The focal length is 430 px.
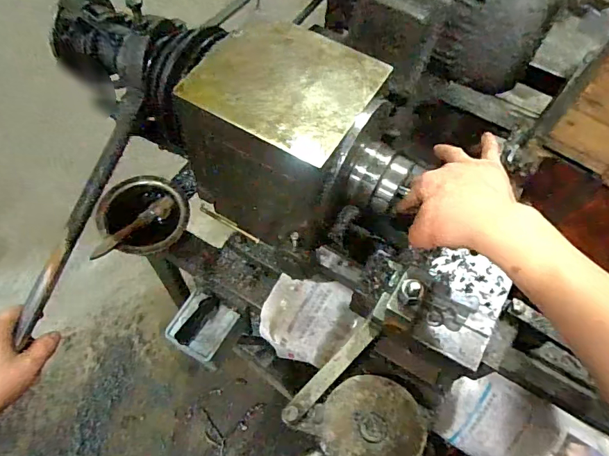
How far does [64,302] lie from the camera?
4.159 ft

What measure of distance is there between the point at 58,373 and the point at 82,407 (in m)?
0.133

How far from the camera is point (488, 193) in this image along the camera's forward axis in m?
0.375

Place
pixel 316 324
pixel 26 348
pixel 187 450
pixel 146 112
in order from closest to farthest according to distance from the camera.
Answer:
1. pixel 26 348
2. pixel 146 112
3. pixel 316 324
4. pixel 187 450

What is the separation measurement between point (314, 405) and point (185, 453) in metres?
0.910

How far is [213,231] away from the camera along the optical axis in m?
0.694

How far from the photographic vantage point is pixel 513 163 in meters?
0.574

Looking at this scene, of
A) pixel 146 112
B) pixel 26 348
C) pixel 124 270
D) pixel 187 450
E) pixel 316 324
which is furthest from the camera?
pixel 124 270

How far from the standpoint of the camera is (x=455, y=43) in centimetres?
65.6

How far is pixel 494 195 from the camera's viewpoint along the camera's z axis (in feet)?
1.219

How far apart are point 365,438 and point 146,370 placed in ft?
3.440

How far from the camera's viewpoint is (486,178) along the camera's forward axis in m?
0.392

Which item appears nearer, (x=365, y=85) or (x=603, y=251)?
(x=365, y=85)

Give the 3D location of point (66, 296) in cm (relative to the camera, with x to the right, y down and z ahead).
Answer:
(-73.1, 21.3, 127.3)

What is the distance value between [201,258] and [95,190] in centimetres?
23.5

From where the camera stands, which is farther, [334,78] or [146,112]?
[146,112]

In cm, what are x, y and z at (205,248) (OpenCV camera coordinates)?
(-16.2, 3.5, 69.1)

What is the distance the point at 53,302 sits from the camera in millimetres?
1237

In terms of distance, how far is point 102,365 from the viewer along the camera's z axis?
1.276 meters

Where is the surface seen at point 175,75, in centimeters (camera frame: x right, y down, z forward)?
(-16.1, -18.6, 54.5)

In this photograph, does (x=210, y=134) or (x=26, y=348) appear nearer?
(x=26, y=348)

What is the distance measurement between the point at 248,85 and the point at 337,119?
0.099 m

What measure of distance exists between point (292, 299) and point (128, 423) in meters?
0.878
